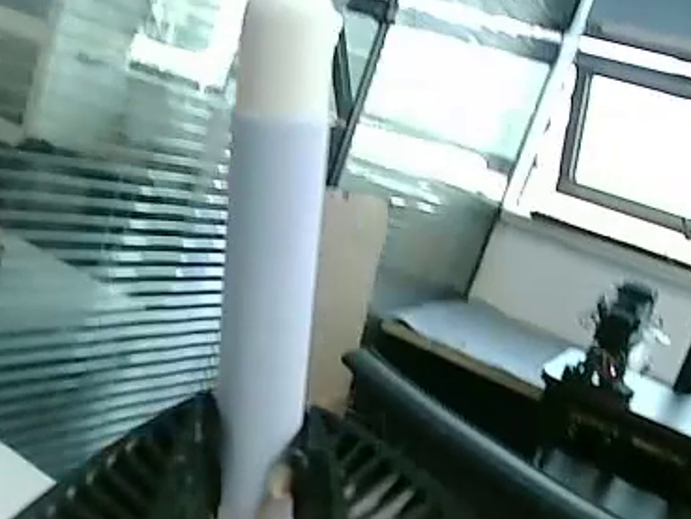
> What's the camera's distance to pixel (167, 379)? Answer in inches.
46.4 in
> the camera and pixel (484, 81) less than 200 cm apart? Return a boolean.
true
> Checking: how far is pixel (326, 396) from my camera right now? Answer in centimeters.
144.9 cm
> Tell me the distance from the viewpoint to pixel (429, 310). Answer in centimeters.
174.8 cm
